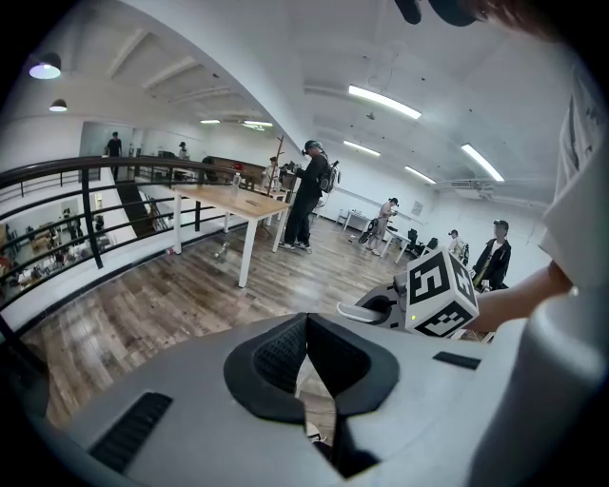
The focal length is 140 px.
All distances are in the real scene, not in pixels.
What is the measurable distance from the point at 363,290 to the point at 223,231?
2370 millimetres

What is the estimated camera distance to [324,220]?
5.744m

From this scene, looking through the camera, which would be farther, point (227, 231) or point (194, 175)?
point (194, 175)

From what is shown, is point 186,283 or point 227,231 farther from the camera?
point 227,231

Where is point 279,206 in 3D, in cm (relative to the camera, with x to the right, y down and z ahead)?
(-29.4, -40.0, 155.0)

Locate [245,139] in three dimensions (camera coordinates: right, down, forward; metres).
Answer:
(-2.534, -4.394, 5.072)

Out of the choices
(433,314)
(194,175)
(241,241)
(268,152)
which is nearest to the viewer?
(433,314)

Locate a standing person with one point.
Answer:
[309, 189]

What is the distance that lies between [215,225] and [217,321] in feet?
5.523

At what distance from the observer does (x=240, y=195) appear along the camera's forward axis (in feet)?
4.863

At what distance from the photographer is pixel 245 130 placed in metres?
4.875

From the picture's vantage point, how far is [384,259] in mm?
3756

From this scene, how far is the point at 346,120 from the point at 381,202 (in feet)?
10.864

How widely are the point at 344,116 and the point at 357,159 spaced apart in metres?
2.014

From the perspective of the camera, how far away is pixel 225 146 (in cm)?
518.6

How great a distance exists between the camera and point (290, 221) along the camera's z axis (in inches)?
89.03

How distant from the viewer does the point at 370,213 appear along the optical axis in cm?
553.9

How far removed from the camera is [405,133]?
9.343ft
